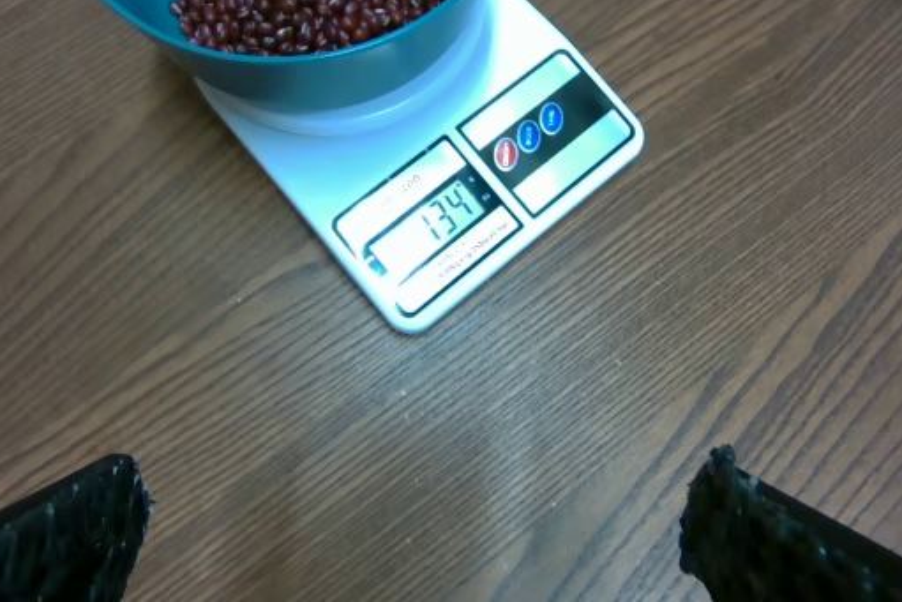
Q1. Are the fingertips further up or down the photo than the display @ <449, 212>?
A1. down

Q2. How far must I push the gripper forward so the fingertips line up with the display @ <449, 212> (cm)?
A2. 17.6 cm

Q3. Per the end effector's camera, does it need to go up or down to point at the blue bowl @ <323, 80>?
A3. up

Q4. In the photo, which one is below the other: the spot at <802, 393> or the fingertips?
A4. the fingertips

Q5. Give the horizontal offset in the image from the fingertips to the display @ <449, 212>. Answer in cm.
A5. right 1.0 cm

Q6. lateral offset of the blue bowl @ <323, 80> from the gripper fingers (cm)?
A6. left 3.5 cm

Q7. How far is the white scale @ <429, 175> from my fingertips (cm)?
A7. 18.5 cm

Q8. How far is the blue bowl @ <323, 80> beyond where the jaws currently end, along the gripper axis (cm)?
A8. 13.9 cm

